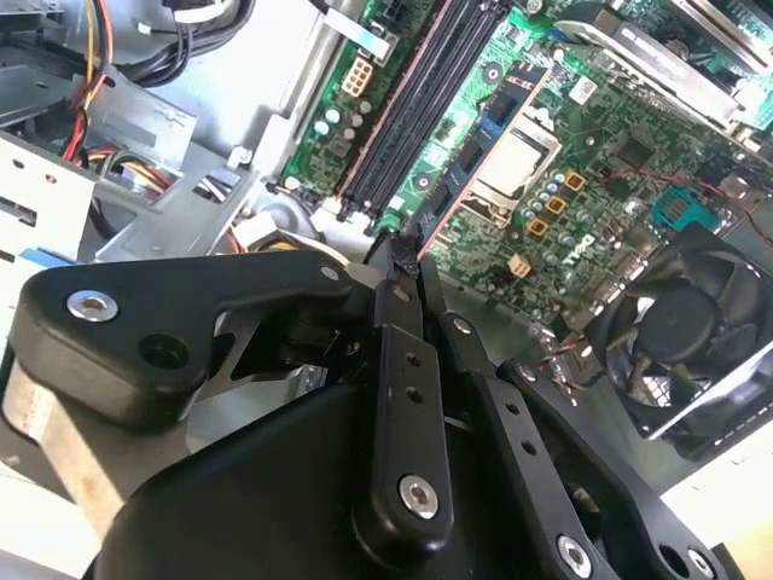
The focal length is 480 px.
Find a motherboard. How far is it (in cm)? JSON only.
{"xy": [540, 193], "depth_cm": 30.8}
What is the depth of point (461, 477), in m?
0.079
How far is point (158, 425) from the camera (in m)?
0.068
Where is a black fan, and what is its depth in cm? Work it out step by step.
Pixel: (696, 314)
Edge pixels: (611, 378), (751, 266)
Size in the image = √((751 - 611)² + (378 - 266)²) = 179 px
True size ≈ 9.0 cm
Depth = focal length × true size / size in the image = 480 × 9.0 / 179 = 24.1 cm
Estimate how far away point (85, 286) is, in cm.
7.2
